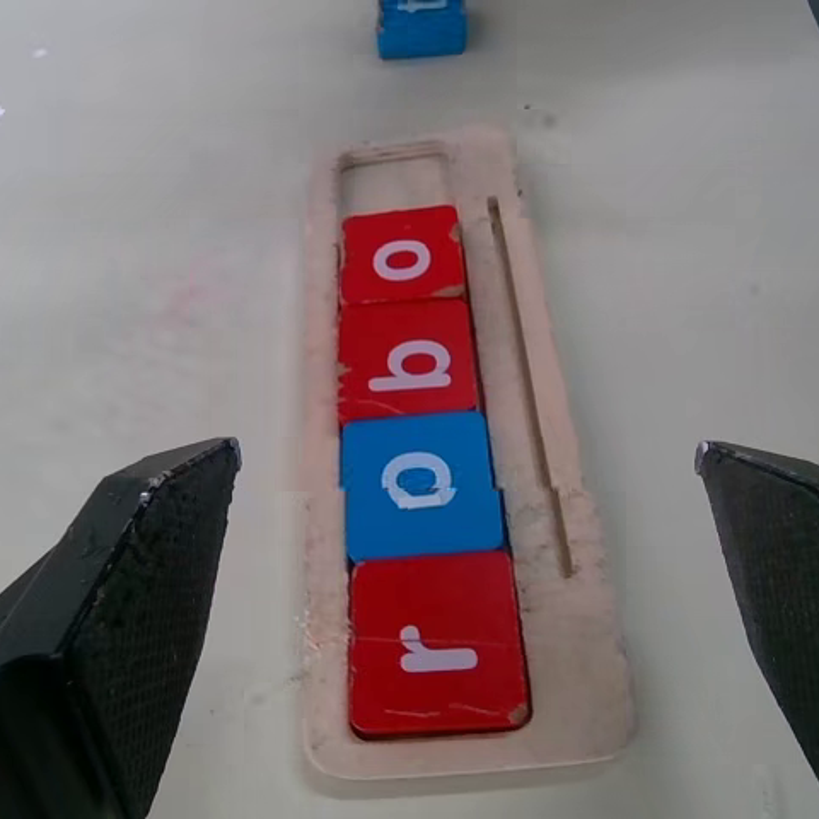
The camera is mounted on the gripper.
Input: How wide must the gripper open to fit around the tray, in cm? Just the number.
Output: 6.1
